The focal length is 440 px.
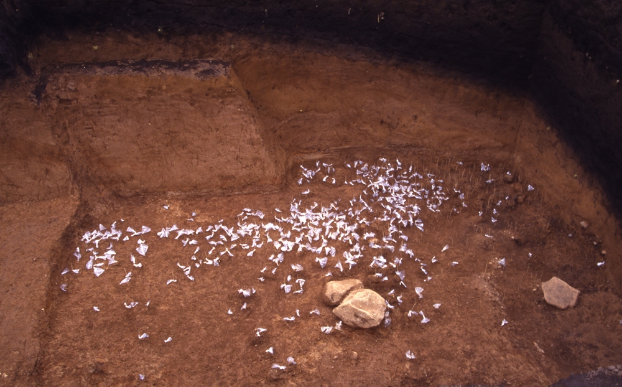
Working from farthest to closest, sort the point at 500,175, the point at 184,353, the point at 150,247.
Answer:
the point at 500,175, the point at 150,247, the point at 184,353

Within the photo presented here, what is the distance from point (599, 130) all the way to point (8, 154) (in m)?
6.24

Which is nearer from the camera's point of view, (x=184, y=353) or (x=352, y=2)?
(x=184, y=353)

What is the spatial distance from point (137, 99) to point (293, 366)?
335 centimetres

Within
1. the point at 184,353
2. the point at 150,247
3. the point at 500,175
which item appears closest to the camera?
the point at 184,353

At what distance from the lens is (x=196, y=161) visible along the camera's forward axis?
520cm

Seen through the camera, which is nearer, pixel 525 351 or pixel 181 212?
pixel 525 351

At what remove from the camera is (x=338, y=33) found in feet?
16.8

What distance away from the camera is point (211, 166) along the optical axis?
523 centimetres

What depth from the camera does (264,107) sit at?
17.8 ft

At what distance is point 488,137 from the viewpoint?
18.6 feet

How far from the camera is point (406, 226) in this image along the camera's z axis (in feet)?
16.1

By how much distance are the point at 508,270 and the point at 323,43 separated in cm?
326

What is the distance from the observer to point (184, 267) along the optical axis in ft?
14.5

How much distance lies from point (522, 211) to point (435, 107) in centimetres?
165

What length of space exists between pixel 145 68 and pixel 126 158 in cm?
106

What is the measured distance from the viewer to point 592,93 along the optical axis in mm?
4320

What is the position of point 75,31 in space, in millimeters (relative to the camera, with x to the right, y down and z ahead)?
(-2579, -1775, 4770)

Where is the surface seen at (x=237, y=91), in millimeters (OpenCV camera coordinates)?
(-854, -1178, 5043)

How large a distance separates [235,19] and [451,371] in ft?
13.8

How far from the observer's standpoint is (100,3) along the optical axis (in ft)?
15.3

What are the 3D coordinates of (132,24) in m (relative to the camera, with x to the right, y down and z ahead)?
(-1.96, -1.86, 4.79)

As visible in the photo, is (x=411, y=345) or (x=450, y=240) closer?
(x=411, y=345)
